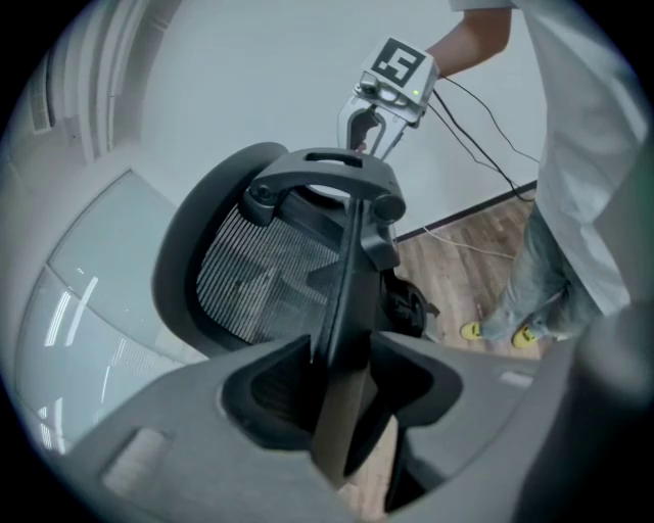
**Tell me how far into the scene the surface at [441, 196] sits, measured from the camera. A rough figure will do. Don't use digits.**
ninety centimetres

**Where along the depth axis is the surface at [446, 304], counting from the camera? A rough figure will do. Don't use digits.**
seventy-nine centimetres

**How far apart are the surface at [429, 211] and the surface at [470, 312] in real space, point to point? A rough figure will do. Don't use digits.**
seventy-three centimetres

